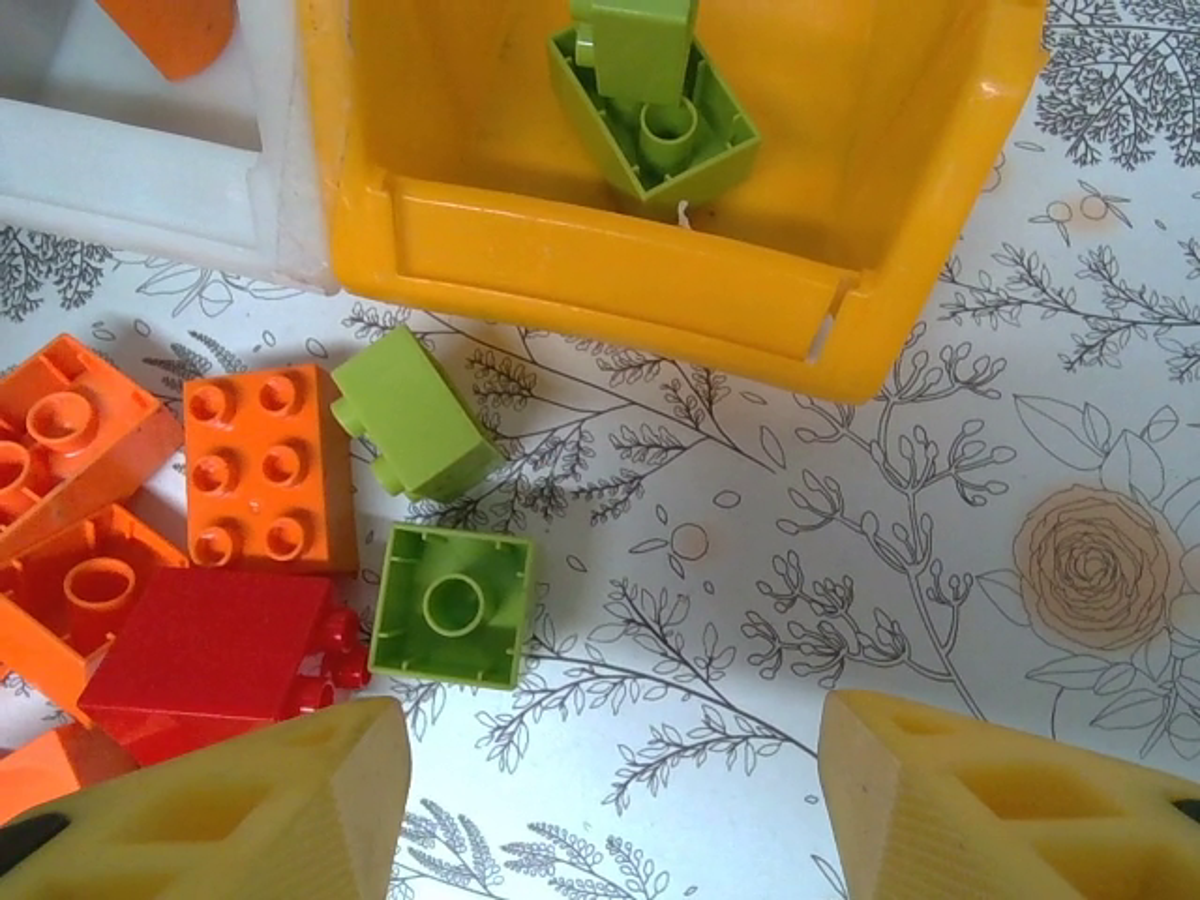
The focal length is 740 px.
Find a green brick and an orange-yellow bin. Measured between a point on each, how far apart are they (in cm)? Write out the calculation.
Green brick: at (452, 604), depth ≈ 16.2 cm
Orange-yellow bin: at (600, 284), depth ≈ 15.0 cm
Difference across the image ≈ 7.6 cm
Depth difference = 16.2 - 15.0 = 1.2 cm
Distance = √(difference across the image² + depth difference²) = √(7.6² + 1.2²) = 7.7 cm
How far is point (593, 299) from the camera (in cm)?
15.2
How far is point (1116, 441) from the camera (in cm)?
17.9
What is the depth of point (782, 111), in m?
0.194
